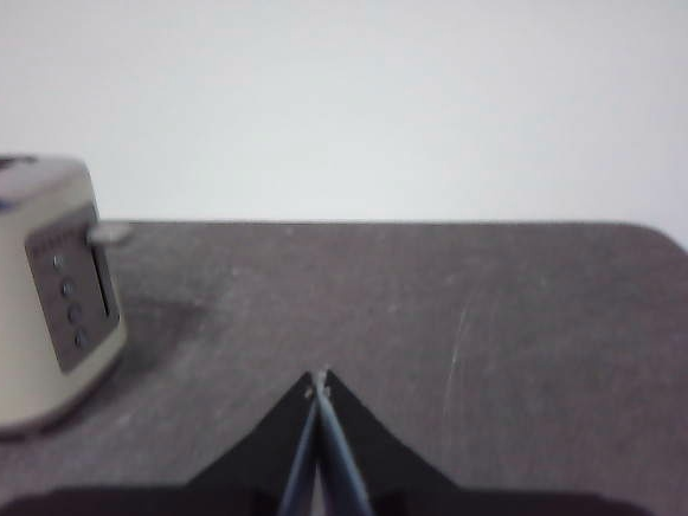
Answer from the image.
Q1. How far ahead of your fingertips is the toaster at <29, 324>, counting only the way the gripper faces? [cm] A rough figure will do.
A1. Roughly 22 centimetres ahead of the tips.

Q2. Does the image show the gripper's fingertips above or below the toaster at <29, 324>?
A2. In the image, the gripper's fingertips are below the toaster at <29, 324>.

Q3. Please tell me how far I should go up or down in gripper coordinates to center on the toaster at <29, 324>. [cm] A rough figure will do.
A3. Go 8 centimetres down.

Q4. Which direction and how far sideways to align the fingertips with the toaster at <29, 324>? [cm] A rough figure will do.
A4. About 19 centimetres left, I think.

